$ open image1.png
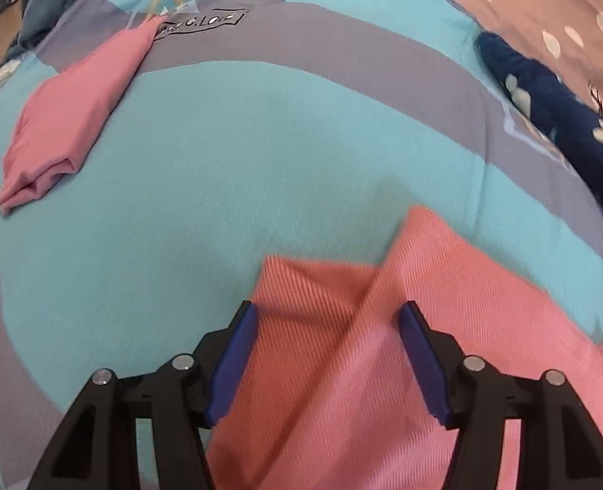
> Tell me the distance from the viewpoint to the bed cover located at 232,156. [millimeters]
148 millimetres.
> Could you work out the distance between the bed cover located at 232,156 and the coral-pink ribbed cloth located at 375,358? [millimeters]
120 millimetres.
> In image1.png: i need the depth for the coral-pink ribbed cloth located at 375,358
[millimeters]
107 millimetres.
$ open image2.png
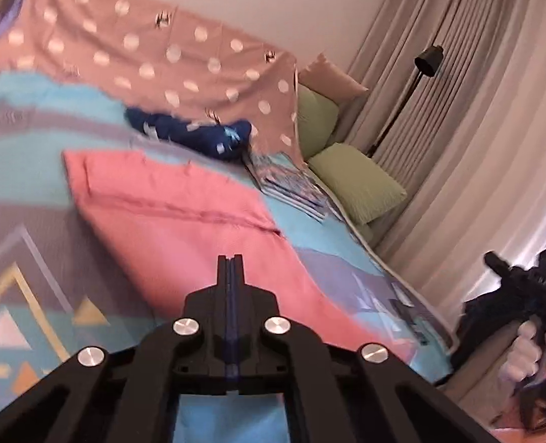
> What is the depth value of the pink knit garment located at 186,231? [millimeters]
450 millimetres.
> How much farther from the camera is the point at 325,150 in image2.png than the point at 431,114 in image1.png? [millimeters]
1539 millimetres.
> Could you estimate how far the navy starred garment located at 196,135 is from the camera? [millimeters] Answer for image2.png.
756 millimetres.
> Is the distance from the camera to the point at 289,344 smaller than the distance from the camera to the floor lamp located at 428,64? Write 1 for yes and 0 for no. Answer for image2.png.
1
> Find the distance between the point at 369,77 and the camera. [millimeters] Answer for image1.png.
180 millimetres.
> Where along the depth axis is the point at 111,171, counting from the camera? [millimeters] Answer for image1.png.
163 millimetres.
